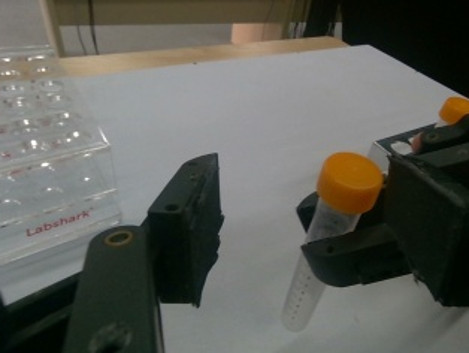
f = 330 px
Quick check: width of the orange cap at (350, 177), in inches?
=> 0.8 in
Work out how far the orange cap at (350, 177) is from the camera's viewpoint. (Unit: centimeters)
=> 10.9 cm
